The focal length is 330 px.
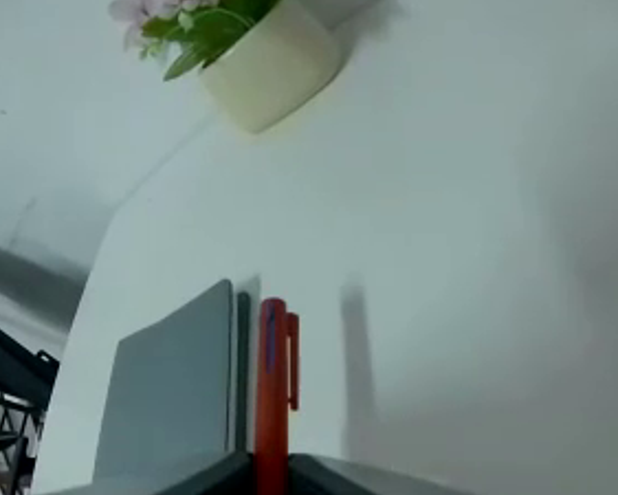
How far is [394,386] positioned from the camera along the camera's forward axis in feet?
0.410

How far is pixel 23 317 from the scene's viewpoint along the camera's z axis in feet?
3.234

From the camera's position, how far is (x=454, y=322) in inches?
4.94

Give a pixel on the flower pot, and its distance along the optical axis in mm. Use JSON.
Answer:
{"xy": [267, 64], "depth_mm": 276}

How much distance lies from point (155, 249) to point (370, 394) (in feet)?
0.994

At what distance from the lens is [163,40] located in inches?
9.44

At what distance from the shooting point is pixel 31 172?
49.8cm

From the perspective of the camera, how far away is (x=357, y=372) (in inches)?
5.43

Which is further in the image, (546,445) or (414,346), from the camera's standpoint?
(414,346)

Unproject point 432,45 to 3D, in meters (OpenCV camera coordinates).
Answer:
(0.096, -0.155, 0.235)

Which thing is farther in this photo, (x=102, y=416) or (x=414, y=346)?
(x=102, y=416)

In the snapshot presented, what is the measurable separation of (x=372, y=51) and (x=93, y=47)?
0.349 m

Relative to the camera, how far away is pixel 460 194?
0.508 feet

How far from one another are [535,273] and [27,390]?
1110 mm

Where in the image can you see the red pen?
(271,383)

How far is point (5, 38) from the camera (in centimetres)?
31.2

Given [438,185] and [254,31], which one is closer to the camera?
[438,185]

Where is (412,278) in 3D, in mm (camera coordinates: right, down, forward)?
(46, 13, 147)

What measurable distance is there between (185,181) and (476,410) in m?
0.387
